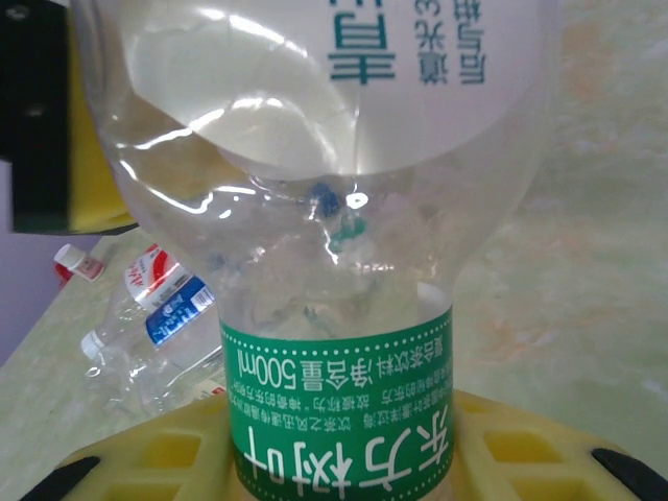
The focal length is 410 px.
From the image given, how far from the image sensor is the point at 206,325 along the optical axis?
0.28 meters

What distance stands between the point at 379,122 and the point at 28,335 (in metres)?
0.64

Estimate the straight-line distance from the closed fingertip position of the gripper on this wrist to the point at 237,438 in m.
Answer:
0.03

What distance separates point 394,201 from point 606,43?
0.35 meters

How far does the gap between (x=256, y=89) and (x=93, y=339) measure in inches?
14.43

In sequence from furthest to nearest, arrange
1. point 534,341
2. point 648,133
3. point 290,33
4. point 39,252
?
1. point 39,252
2. point 648,133
3. point 534,341
4. point 290,33

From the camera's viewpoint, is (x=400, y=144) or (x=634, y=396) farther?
(x=634, y=396)

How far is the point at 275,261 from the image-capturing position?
69 mm

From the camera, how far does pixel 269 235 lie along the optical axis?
7.0 centimetres

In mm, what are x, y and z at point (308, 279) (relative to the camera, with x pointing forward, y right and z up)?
(66, -5, -5)

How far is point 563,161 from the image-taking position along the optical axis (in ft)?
0.89

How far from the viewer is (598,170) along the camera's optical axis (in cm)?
25.3

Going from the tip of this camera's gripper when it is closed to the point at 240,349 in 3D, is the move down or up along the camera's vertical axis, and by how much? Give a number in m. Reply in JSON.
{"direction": "up", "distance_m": 0.021}

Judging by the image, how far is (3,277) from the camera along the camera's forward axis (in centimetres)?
57.0

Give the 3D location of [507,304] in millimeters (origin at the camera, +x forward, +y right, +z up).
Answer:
(233, 98, -31)

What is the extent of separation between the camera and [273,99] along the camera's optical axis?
6.5cm

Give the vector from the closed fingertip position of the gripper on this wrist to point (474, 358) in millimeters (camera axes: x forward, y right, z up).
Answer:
(132, 75, -23)

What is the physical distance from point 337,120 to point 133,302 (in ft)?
1.07

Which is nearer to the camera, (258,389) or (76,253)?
(258,389)

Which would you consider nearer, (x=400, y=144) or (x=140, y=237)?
(x=400, y=144)

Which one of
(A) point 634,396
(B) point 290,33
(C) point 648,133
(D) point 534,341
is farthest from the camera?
(C) point 648,133

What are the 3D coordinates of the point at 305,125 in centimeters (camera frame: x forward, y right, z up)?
(6.5, -0.5, 2.0)

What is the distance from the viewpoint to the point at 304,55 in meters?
0.06

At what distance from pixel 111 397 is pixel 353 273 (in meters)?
0.33

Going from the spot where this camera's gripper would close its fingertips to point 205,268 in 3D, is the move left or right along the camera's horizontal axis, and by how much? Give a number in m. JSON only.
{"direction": "left", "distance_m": 0.026}

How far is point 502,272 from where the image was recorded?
247 mm

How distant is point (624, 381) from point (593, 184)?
0.406 ft
